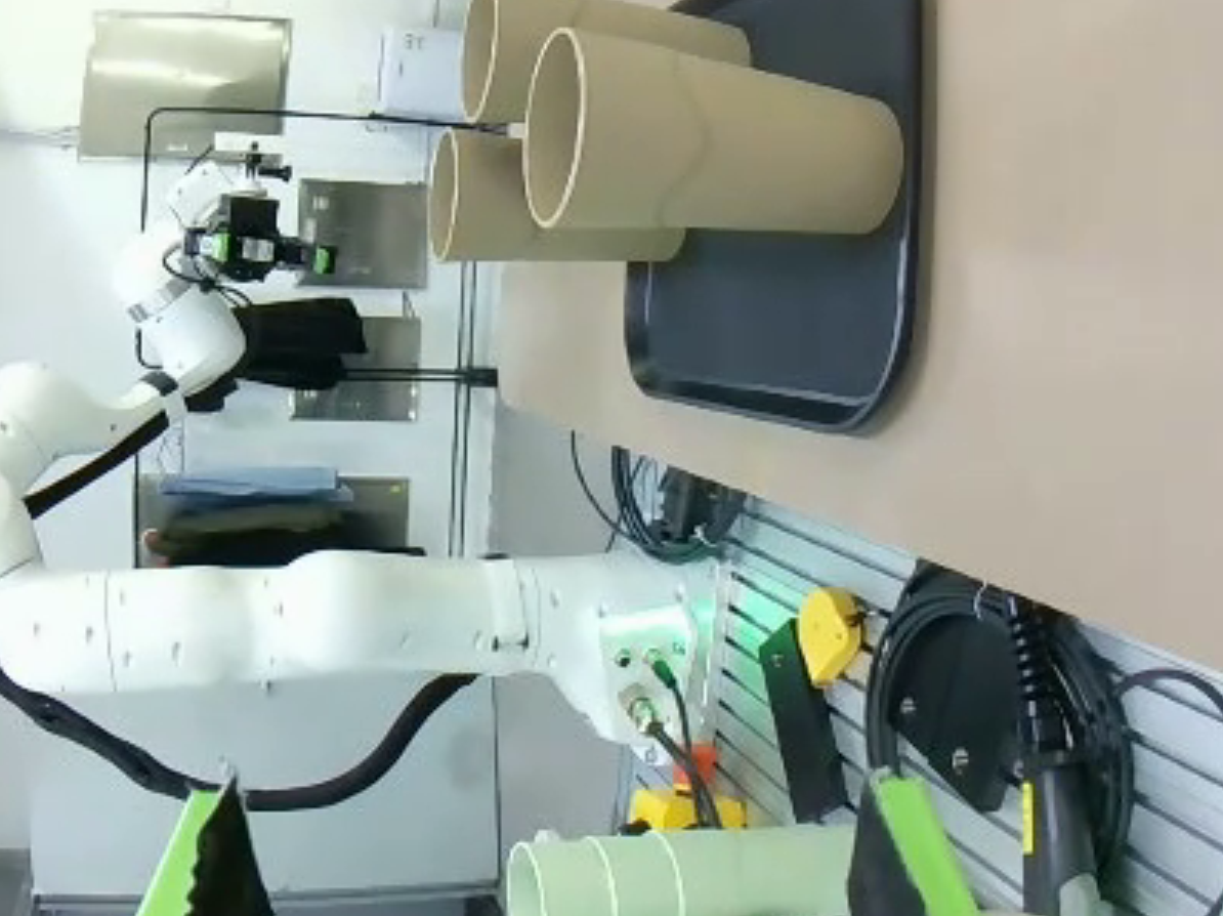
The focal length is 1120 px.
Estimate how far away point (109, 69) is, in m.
3.78
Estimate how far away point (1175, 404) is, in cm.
33.2
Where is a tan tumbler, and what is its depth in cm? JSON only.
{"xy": [643, 133], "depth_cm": 43.1}
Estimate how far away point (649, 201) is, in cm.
45.2
